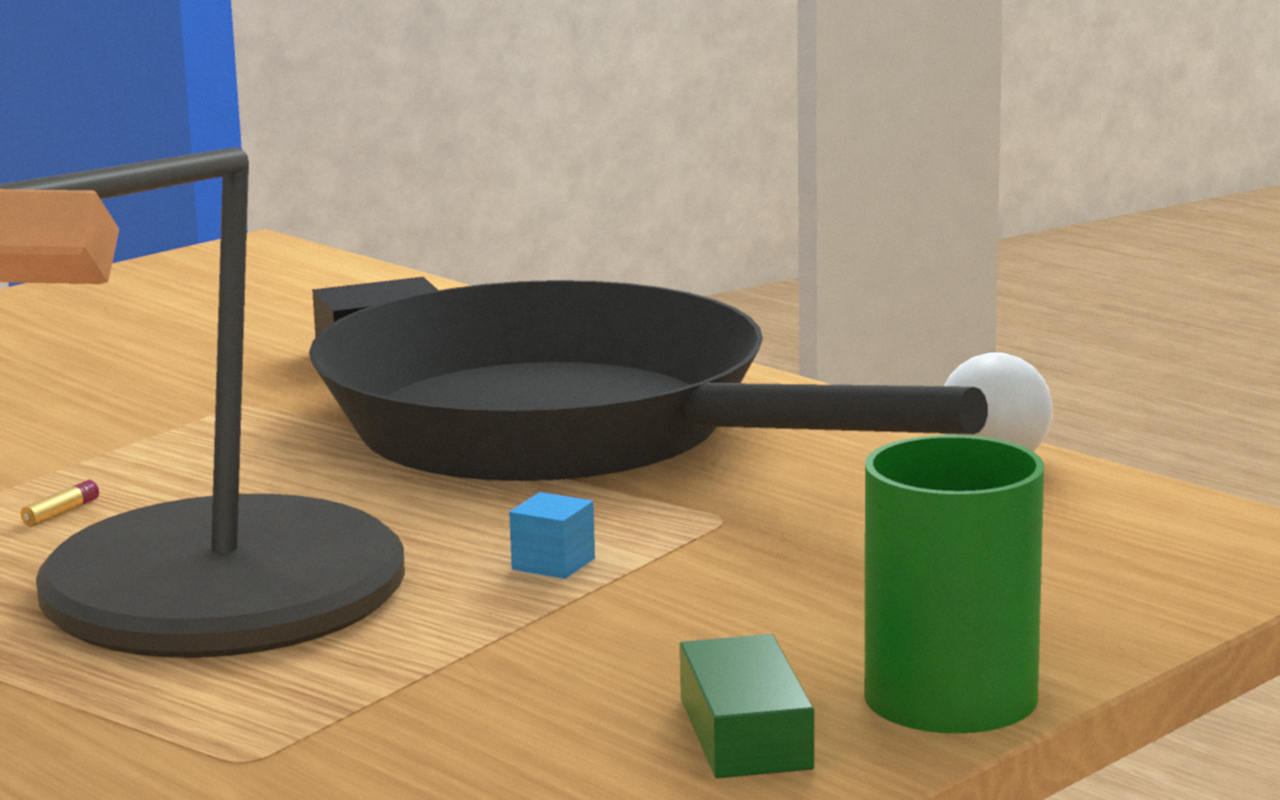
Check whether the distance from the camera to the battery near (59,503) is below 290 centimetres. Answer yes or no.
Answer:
yes
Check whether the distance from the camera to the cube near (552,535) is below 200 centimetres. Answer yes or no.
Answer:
yes
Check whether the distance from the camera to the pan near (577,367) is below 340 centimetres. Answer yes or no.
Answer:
yes
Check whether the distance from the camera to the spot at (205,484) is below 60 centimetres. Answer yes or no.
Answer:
no
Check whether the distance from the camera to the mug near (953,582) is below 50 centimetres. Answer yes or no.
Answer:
no
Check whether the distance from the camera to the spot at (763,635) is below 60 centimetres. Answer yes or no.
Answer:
no
